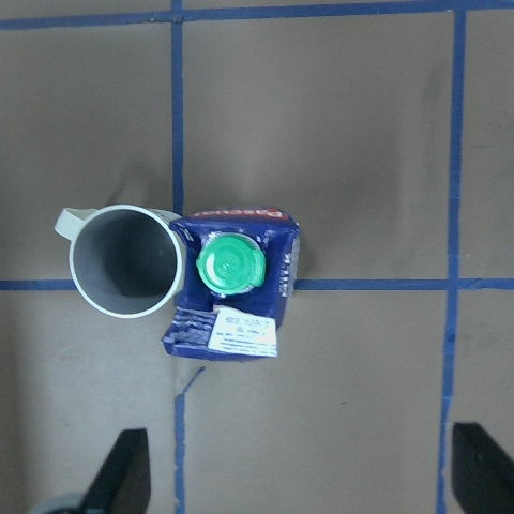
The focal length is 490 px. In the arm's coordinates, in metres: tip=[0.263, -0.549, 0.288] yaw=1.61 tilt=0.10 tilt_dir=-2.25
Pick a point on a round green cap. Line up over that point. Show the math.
Round green cap: pixel (230, 262)
Where the gripper would land: (300, 312)
Gap right in the picture ≈ -0.034 m
Gap up in the picture ≈ 0.053 m
Picture right, in the arm's axes = (cos(yaw), sin(yaw)) = (cos(1.61), sin(1.61)) = (-0.039, 0.999)
Picture up, in the arm's axes = (-sin(yaw), cos(yaw)) = (-0.999, -0.039)
Move = gap right · picture right + gap up · picture up = -0.034 · (-0.039, 0.999) + 0.053 · (-0.999, -0.039) = (-0.052, -0.036) m
Goal = tip + move = (0.263, -0.549) + (-0.052, -0.036) = (0.211, -0.585) m
Length of the move = √((-0.052)² + (-0.036)²) = 0.063 m
Already lined up (within 0.02 m)? 0.063 ≥ 0.02, so no
